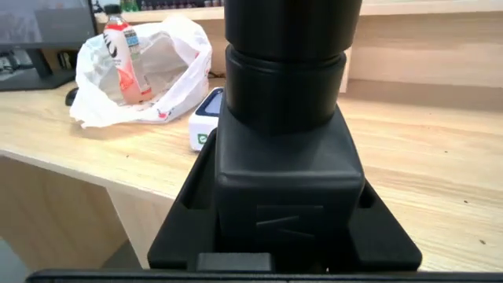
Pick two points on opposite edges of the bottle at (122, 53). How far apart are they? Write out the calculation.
True size ≈ 5.9 cm
Edges: (112, 57), (139, 48)
Size in pixels = √((139 - 112)² + (57 - 48)²) = 28 px
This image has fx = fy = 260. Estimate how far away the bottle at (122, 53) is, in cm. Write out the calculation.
Distance from the camera = focal length × true size / size in pixels = 260 × 5.9 / 28 = 54.8 cm
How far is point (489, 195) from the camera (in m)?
0.297
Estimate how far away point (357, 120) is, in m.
0.466
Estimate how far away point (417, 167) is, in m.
0.347
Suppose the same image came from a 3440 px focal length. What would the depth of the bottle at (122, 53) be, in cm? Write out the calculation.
Distance from the camera = focal length × true size / size in pixels = 3440 × 5.9 / 28 = 724.9 cm
